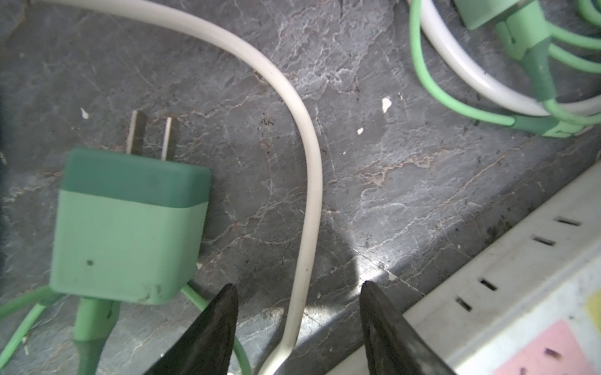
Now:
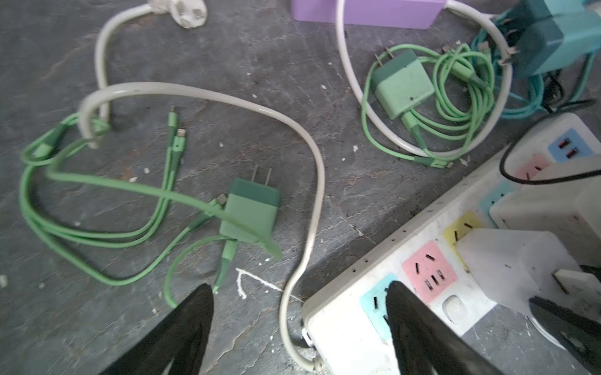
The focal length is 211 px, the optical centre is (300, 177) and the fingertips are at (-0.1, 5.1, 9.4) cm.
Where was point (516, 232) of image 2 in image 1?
out of view
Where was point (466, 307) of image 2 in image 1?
out of view
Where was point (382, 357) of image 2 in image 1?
out of view
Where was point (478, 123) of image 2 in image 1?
out of view
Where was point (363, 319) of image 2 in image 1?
out of view
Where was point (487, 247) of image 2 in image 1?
out of view
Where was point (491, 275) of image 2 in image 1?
out of view
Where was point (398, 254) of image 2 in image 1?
[489, 355]
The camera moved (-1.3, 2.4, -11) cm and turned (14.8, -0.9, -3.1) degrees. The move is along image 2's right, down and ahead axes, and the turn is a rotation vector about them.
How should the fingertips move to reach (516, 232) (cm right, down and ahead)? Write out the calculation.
Same point in image 1: out of view, so can't triangulate
Depth by eye ≈ 13.7 cm
Right of the camera ≈ 14.1 cm
Down from the camera ≈ 3.4 cm
Offset = (right, down, depth) - fingertips = (14.1, 3.4, 13.7) - (-0.1, 5.1, 9.4) = (14.2, -1.7, 4.3) cm
Between the fingers? no
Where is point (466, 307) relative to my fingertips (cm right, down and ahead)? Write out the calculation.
Same point in image 1: out of view, so can't triangulate
Depth by eye ≈ 16.3 cm
Right of the camera ≈ 12.9 cm
Down from the camera ≈ 9.4 cm
Offset = (right, down, depth) - fingertips = (12.9, 9.4, 16.3) - (-0.1, 5.1, 9.4) = (13.0, 4.3, 6.9) cm
Between the fingers? no
